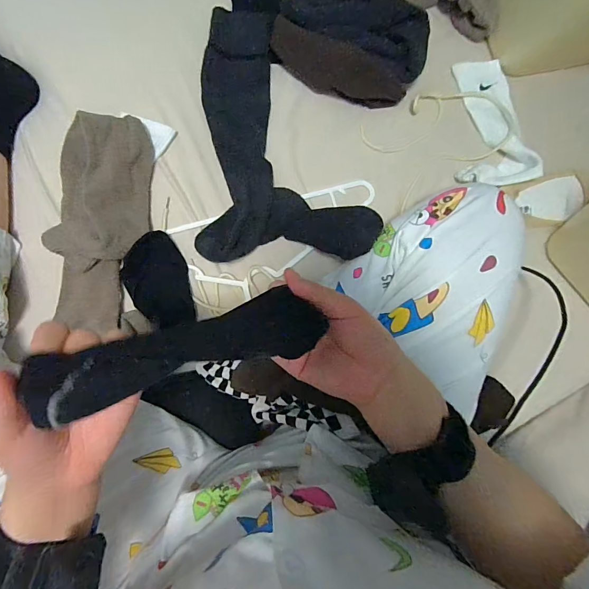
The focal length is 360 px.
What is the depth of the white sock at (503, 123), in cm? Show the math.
Edge pixels: (496, 60), (496, 186)
True span: about 18.8 cm
Span in the image = 186 - 60 = 126 px
Depth = focal length * true span / span in the image = 360 * 18.8 / 126 = 53.7 cm
